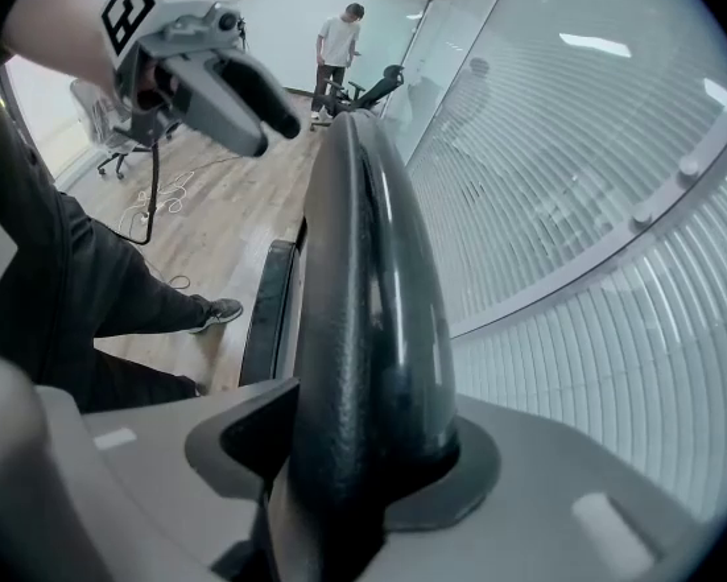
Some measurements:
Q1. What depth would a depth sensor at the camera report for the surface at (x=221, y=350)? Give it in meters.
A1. 0.793

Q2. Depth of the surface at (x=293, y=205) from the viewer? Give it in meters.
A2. 1.398

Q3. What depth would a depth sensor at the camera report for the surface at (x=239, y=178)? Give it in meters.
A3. 1.374

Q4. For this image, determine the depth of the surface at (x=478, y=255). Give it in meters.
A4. 0.552

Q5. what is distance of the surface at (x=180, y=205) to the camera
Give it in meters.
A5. 1.068

